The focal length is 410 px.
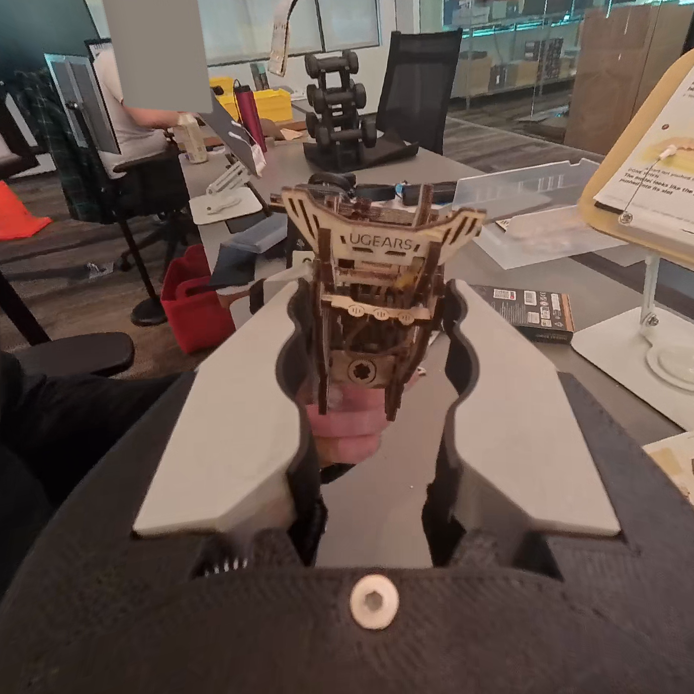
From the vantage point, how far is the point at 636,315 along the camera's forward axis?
1.749 ft

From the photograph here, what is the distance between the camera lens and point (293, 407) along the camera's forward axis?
8.4 centimetres

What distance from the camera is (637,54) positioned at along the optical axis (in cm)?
246.3

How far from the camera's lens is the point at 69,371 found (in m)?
0.485

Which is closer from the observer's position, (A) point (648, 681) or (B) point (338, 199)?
(A) point (648, 681)

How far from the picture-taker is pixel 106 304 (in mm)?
2193

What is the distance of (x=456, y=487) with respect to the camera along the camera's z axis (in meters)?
0.072

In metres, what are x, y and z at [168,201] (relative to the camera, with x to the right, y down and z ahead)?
(-0.890, -0.750, 2.095)

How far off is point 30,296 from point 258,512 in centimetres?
286.3

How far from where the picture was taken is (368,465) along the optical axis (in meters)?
0.424

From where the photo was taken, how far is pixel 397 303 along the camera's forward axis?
0.461 feet

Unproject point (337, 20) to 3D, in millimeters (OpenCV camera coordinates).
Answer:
(-90, -3699, 4354)

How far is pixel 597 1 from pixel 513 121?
164.4 centimetres

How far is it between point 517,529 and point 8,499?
1.135 feet

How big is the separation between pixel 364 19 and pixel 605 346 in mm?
5462

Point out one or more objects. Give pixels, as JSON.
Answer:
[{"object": "bench", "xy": [606, 398]}]

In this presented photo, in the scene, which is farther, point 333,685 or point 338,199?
point 338,199
